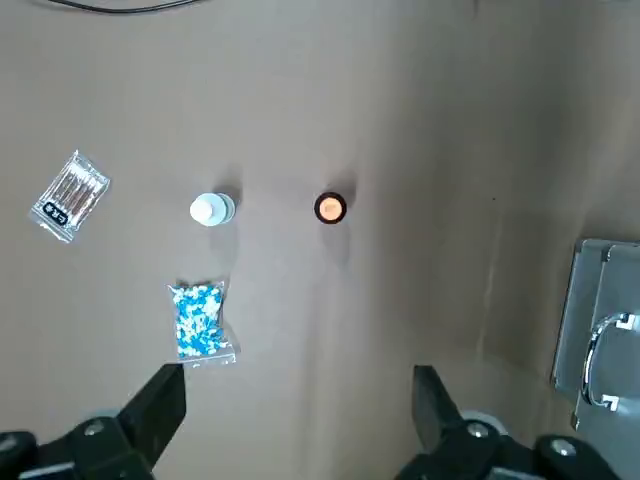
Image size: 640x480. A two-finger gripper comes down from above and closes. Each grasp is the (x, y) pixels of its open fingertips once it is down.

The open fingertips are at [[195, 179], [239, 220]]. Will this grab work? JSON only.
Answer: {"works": false, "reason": "slips"}

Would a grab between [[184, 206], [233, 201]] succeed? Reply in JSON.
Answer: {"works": true}

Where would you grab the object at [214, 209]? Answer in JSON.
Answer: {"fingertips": [[187, 188], [230, 230]]}

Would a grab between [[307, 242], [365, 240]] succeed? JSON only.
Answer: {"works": false, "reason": "misses"}

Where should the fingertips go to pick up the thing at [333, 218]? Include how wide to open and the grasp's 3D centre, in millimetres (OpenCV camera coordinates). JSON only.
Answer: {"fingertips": [[308, 213], [352, 202]], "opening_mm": 63, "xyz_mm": [12, -51, 534]}

